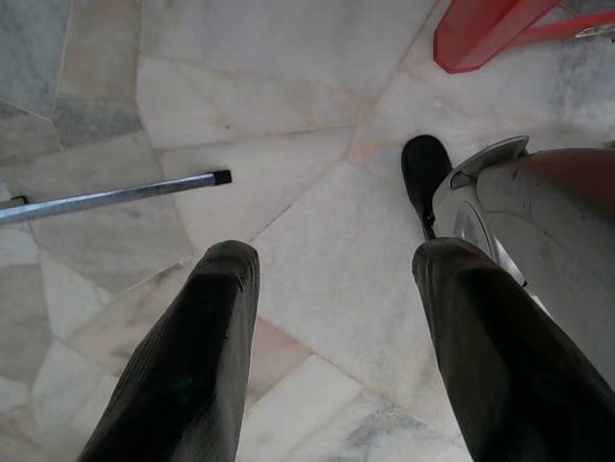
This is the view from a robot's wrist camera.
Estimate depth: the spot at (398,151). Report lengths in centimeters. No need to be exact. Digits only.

61

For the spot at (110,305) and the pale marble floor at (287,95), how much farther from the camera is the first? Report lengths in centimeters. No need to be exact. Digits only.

14

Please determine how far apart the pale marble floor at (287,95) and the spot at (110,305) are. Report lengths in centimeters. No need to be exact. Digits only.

52

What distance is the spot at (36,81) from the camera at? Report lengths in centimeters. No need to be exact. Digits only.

66

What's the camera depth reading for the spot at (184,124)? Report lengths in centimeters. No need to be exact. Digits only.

64

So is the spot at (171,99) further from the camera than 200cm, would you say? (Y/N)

N

